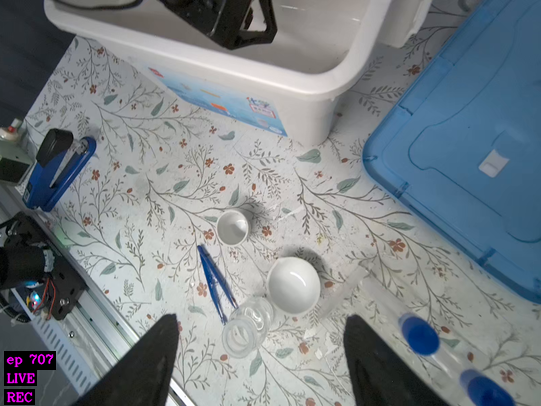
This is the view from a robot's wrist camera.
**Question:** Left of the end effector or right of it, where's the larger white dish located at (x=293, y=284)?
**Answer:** Right.

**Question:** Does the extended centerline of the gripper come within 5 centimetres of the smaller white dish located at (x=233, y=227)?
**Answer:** Nope.

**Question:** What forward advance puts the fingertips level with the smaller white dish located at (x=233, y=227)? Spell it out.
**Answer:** Twenty-one centimetres.

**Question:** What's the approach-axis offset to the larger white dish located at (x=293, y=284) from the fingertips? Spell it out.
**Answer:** Fifteen centimetres.

